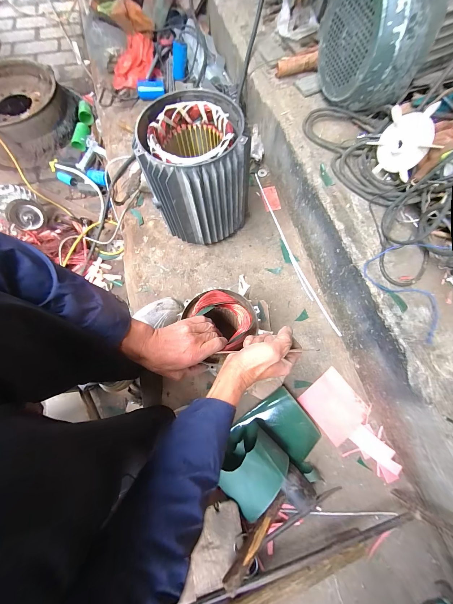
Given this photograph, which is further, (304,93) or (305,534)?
(304,93)

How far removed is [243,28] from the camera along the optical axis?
82.8 cm

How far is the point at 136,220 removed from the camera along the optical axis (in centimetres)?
77.4

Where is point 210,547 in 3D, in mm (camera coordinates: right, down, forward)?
(-28, 437, 412)

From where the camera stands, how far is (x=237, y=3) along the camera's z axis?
0.885 m

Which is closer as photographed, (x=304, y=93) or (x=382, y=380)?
(x=382, y=380)

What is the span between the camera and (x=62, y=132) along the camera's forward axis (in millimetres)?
1071

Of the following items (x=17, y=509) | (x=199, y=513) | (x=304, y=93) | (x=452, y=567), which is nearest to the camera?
(x=17, y=509)

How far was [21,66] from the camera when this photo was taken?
3.641 feet

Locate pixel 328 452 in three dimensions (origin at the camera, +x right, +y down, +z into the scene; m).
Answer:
(0.231, 0.338, 0.520)

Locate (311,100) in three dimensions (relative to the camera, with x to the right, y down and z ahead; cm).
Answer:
(24.1, -56.6, 66.4)

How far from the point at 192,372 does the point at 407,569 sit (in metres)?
0.594

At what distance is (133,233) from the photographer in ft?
2.484

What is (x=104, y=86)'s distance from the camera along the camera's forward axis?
0.981 meters

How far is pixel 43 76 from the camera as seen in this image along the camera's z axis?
1.106 m

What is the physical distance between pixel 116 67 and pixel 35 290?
1.134 m

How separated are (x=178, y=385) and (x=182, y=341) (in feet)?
0.741

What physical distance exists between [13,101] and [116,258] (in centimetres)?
100.6

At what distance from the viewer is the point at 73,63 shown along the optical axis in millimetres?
1372

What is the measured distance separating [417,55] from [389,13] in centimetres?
10.4

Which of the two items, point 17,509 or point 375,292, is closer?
point 17,509

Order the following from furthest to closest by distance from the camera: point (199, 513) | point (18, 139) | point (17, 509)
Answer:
point (18, 139)
point (199, 513)
point (17, 509)

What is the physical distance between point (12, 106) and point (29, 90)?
12.2 cm
